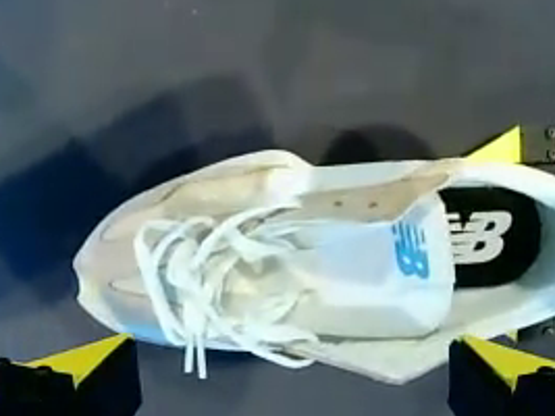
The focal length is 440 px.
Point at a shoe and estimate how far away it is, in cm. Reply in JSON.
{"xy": [289, 261], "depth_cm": 18.9}
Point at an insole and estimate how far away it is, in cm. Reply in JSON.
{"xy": [493, 219], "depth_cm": 22.7}
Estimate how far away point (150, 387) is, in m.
0.280
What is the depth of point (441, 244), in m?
0.175
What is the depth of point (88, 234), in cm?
28.3
